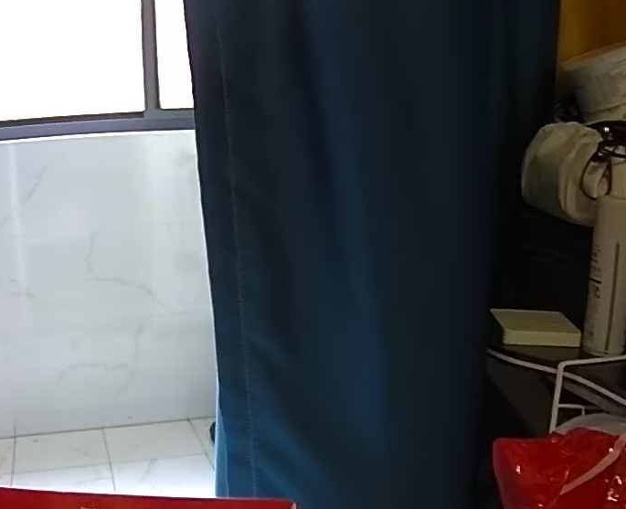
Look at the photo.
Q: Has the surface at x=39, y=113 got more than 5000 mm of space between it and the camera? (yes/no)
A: no
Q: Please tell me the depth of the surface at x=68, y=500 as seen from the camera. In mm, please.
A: Maybe 561 mm.
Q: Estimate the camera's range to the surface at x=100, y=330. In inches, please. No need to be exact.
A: 87 in or so.
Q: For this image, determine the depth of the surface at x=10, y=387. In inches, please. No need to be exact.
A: Looks like 84 in.
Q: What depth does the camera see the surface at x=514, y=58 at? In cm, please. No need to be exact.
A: It's roughly 79 cm from the lens.
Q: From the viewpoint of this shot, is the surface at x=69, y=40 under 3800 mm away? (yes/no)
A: yes
